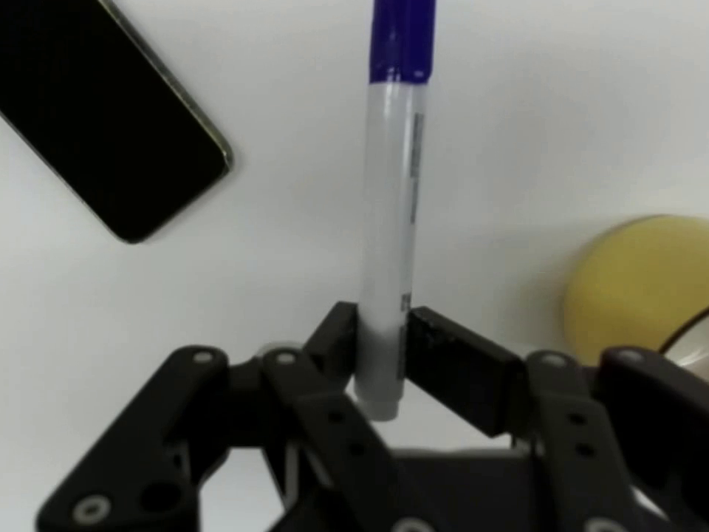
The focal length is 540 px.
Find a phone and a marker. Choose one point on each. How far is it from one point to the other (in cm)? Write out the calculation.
Phone: at (52, 56), depth ≈ 23.6 cm
Marker: at (400, 69), depth ≈ 13.4 cm
Offset in the image plane ≈ 13.6 cm
Depth offset = 23.6 − 13.4 = 10.2 cm
Straight-line distance = √(offset in the image plane² + depth offset²) = √(13.6² + 10.2²) = 17.0 cm
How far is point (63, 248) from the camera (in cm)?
28.2
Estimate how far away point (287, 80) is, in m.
0.24
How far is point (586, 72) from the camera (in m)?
0.23
